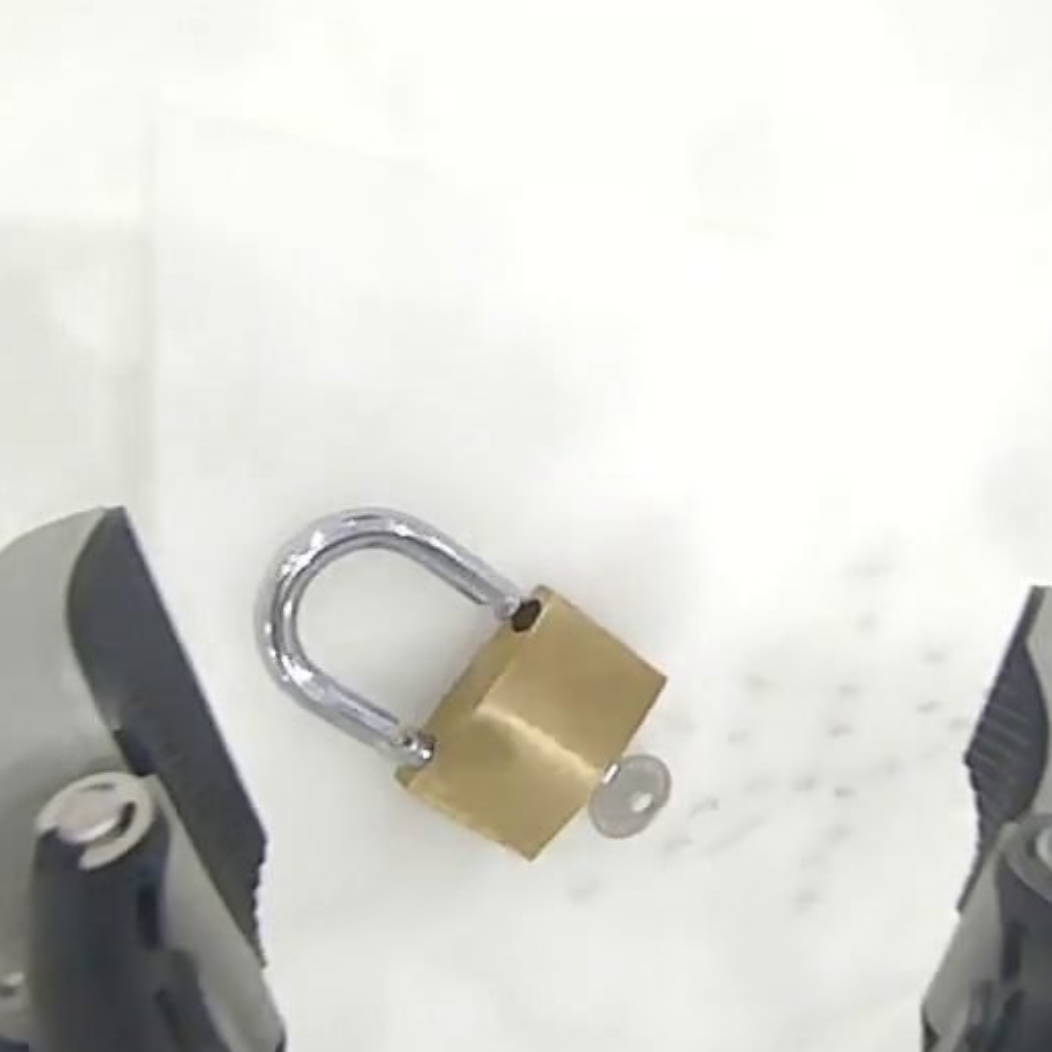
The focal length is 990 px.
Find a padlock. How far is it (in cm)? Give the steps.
Pixel: (531, 732)
Edges: (402, 784), (531, 591)
Size in pixels = sqrt((531 - 402)**2 + (784 - 591)**2) = 232 px
True size ~ 4.2 cm
Depth = focal length * true size / size in pixels = 990 * 4.2 / 232 = 17.9 cm
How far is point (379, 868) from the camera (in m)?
0.192
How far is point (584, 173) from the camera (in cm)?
18.0
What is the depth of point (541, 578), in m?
0.195
